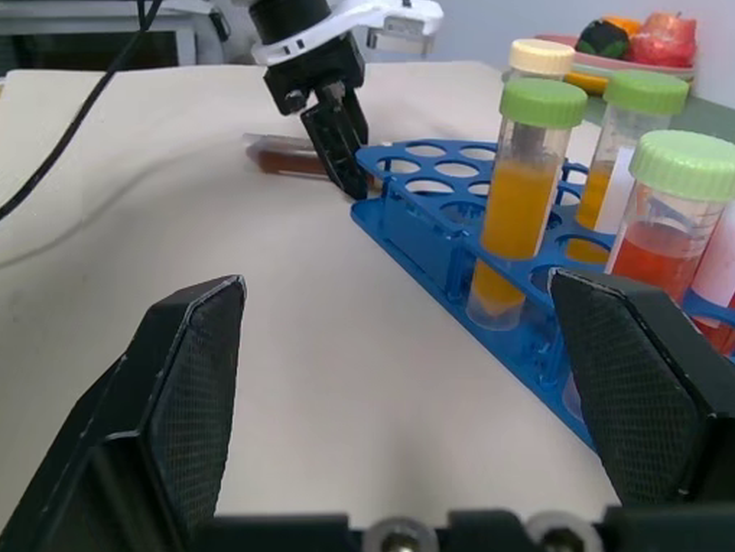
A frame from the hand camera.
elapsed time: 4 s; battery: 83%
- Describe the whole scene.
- A blue rack holding capped tubes of orange and red liquid stands on a pale tabletop. A black and white robot arm reaches down near the far end of the rack, beside a tube lying on the table. Black gripper fingers show in the foreground, and some colorful objects sit in the background at the upper right.
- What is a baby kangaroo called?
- A joey
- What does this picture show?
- It shows a robot workspace with a blue rack of capped tubes on a pale table and a second robot arm reaching in behind it.
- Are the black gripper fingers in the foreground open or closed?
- Open
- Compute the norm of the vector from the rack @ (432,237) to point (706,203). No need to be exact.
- Approximately 14 centimeters.
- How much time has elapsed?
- 4 seconds have elapsed.
